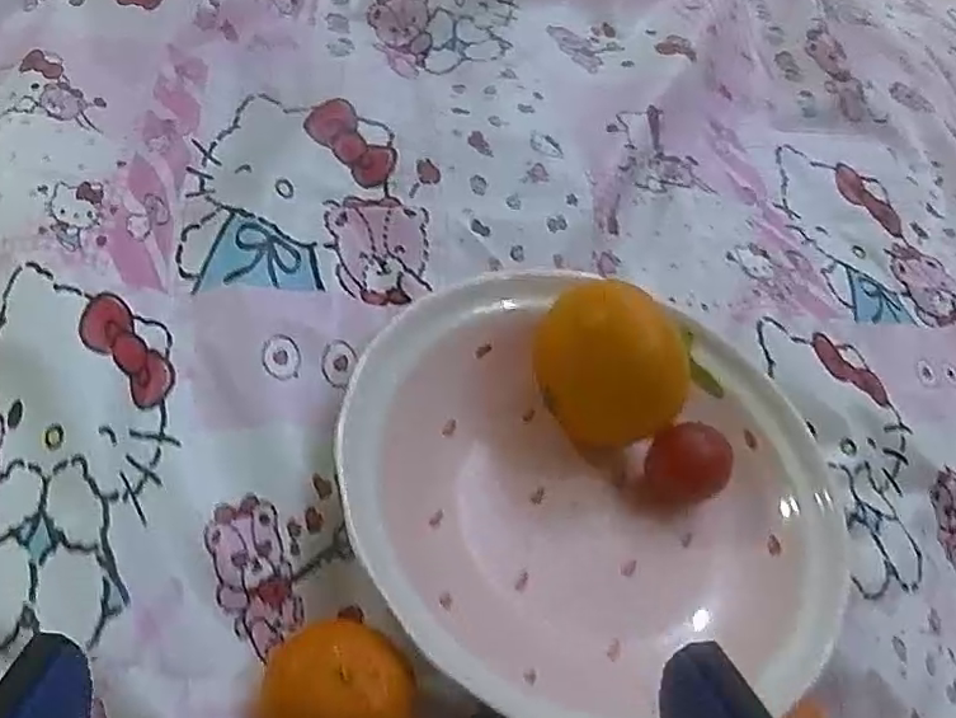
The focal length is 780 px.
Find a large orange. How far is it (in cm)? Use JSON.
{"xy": [604, 351], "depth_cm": 26.7}
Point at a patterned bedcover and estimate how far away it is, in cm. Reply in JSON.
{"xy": [252, 59], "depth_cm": 38.0}
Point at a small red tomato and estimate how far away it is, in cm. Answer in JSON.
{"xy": [688, 460], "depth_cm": 27.6}
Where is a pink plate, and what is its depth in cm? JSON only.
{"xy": [555, 597], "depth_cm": 26.1}
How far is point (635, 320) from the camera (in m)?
0.270
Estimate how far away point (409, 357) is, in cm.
28.4
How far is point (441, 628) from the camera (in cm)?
22.4
